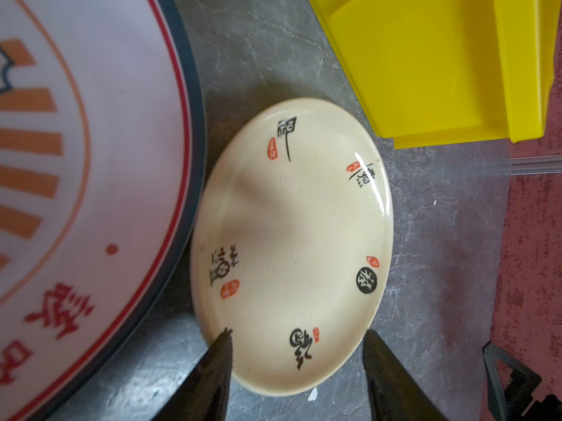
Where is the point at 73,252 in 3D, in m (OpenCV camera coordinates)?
(-0.065, 0.012, 0.080)

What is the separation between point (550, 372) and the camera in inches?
18.80

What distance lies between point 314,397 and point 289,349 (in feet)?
0.186

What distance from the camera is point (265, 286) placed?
0.426ft

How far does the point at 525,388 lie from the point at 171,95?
1.356 feet

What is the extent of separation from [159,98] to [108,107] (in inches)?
0.62

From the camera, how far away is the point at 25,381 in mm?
71

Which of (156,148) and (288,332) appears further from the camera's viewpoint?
(288,332)

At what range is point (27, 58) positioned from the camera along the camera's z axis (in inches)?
2.89

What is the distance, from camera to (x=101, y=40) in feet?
0.261

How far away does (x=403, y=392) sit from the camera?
0.062 m

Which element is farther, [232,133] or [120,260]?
[232,133]

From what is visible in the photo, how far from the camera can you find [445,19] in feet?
0.355

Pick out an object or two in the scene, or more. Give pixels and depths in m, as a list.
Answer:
- small red-orange seal [230, 288]: 0.114 m

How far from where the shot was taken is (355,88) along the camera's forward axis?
169 mm

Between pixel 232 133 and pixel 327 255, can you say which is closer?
pixel 232 133

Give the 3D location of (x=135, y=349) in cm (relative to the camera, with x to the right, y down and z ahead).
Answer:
(-5.7, 5.1, 9.9)

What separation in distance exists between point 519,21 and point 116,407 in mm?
216
